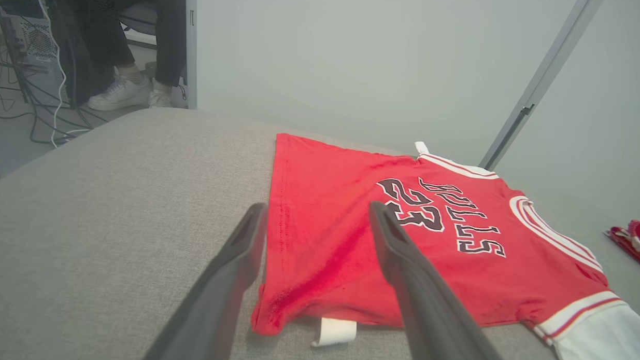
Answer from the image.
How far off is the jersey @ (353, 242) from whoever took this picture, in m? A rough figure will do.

about 0.24 metres

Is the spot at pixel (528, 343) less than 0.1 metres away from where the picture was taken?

no

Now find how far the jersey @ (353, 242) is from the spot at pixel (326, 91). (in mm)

about 626 millimetres

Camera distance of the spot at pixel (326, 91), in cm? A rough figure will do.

about 78 centimetres

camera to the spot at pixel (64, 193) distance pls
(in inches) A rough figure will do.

about 9 inches

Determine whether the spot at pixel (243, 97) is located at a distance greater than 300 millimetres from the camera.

yes

